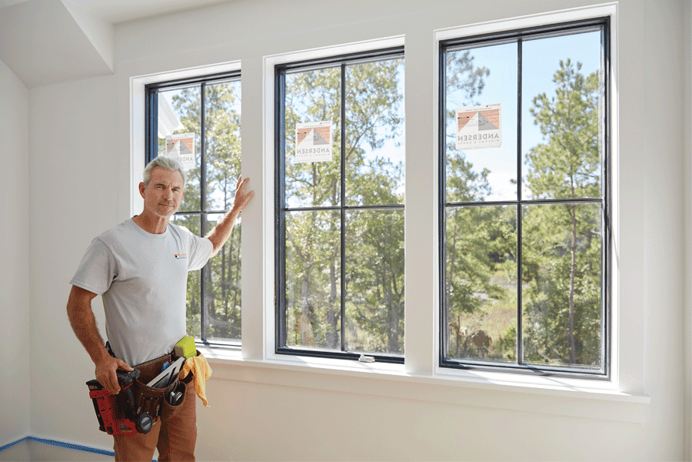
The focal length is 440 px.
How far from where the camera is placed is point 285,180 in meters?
2.61

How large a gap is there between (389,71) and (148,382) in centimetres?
193

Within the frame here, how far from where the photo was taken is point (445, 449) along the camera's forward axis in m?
2.14

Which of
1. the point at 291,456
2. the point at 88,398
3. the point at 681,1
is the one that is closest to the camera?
the point at 681,1

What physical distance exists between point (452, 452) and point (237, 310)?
142 cm

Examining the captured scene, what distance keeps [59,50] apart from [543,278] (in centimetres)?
312

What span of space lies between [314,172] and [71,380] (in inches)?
84.5

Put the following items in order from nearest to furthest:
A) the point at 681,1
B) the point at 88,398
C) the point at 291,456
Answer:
the point at 681,1
the point at 291,456
the point at 88,398

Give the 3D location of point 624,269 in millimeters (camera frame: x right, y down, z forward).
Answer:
(1190, 166, 1897)

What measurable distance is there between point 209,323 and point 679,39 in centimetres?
280

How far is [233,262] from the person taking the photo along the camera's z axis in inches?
106

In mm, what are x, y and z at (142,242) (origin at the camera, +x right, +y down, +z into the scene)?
(-925, 54, 2021)

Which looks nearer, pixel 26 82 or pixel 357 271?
pixel 357 271

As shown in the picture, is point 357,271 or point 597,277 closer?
point 597,277

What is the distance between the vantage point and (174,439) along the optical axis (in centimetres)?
214

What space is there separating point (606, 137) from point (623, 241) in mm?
487

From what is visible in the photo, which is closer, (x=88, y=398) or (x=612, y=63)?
(x=612, y=63)

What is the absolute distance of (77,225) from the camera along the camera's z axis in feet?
9.67

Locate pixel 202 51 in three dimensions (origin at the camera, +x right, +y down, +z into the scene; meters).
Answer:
(-0.85, -1.06, 2.63)

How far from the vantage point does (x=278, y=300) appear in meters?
2.58

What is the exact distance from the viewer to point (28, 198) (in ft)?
10.2

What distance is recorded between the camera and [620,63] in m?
1.92

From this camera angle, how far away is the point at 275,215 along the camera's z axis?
258 centimetres
